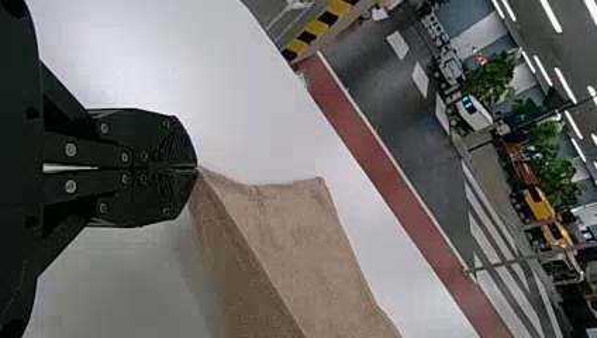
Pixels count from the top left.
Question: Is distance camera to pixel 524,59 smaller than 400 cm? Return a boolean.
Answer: false

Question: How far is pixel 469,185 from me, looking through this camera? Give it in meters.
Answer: approximately 5.462 m

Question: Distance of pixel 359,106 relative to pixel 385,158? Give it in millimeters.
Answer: approximately 602 mm

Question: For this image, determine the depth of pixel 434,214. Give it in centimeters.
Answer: approximately 341.9 cm

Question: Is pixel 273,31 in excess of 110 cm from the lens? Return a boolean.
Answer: true

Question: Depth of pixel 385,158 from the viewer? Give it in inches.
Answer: approximately 121.5 in

